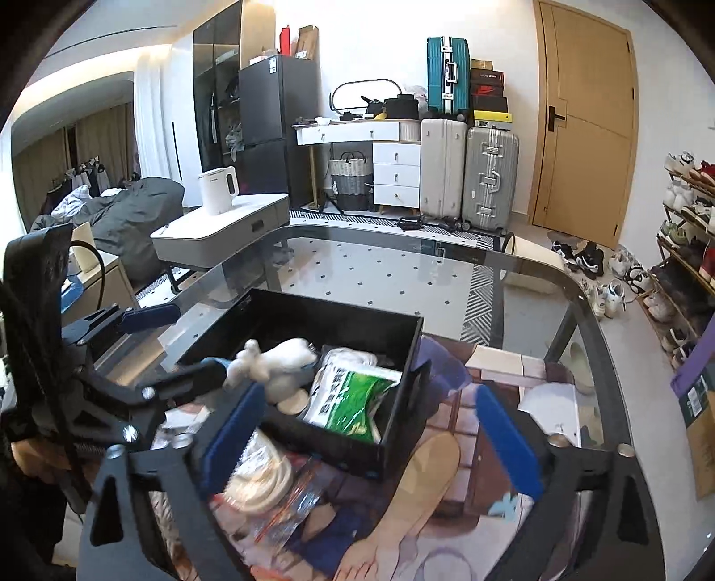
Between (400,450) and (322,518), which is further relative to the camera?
(400,450)

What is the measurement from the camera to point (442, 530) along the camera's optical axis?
0.476 feet

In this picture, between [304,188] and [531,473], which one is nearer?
[531,473]

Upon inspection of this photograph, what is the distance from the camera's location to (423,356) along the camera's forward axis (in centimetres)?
28.7

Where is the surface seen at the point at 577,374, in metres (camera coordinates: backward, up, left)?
(-0.252, -0.077, -0.245)

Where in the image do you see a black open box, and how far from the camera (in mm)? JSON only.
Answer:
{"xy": [313, 309], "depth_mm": 254}

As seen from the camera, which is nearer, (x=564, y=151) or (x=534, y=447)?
(x=534, y=447)

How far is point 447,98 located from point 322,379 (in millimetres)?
1852

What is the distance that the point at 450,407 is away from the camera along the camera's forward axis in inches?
9.25

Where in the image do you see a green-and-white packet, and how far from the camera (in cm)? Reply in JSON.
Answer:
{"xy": [353, 402], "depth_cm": 19.5}

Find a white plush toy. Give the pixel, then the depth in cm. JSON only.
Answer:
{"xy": [277, 362], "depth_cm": 22.2}

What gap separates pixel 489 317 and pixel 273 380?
0.28m

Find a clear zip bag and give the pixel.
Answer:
(291, 505)

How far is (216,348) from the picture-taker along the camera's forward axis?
223 millimetres

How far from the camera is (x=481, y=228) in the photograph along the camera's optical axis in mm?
1748

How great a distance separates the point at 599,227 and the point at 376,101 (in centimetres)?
213.1

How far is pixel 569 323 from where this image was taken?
33.0cm

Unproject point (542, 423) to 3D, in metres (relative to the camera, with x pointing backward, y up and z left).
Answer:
(-0.209, -0.109, -0.164)

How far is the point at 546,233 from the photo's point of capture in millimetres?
1831

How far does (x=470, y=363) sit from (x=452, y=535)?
17.9 centimetres

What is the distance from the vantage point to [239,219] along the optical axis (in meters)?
1.02
